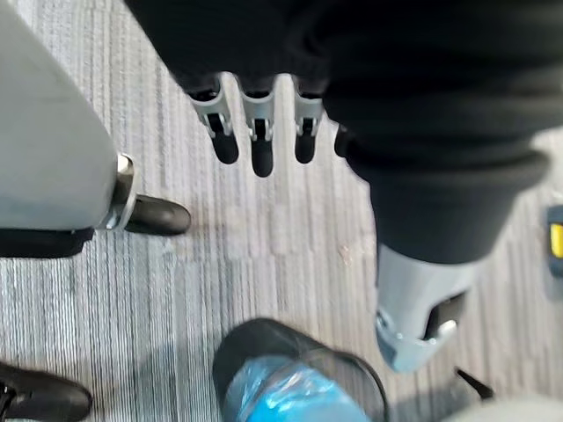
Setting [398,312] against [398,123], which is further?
[398,312]

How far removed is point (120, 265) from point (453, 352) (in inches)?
33.98

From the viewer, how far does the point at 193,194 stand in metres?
0.507

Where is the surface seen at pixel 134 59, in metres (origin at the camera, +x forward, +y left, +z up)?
(0.485, 0.285, 0.291)

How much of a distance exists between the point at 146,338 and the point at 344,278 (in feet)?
1.374

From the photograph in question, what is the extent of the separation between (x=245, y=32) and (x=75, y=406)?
22.52 inches

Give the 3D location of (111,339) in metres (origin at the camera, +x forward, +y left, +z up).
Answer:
(0.446, 0.300, -0.203)

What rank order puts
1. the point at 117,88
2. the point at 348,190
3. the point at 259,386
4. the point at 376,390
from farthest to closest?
the point at 348,190, the point at 117,88, the point at 376,390, the point at 259,386

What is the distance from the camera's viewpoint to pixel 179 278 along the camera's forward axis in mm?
491

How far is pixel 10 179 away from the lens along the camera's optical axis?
11.3cm

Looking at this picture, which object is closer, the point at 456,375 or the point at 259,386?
the point at 259,386

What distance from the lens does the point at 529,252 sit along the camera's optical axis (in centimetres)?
96.6

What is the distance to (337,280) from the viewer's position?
2.034ft

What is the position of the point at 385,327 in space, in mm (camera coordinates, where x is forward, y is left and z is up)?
(97, -35, -40)

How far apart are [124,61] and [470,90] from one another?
60.6 cm

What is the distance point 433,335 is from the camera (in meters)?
0.092

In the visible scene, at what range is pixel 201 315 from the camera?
1.644 feet

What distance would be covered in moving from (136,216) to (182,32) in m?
0.437

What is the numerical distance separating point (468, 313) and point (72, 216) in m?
0.958

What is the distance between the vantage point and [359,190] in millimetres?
670

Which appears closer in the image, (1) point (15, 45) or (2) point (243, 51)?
(2) point (243, 51)

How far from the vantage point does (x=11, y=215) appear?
0.424 feet

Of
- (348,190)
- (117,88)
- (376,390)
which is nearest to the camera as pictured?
(376,390)
